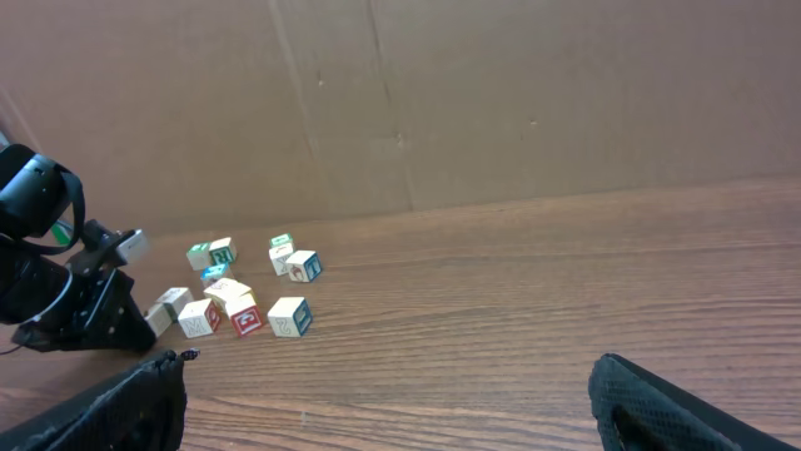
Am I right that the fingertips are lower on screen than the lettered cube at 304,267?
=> Yes.
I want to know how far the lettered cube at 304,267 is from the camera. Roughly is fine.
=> 508 mm from the camera.
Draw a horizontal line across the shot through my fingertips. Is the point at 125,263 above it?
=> Yes.
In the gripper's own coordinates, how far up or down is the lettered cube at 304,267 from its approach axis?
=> You'd move 189 mm down.
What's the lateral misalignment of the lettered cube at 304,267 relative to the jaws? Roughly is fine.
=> Looks like 118 mm to the left.
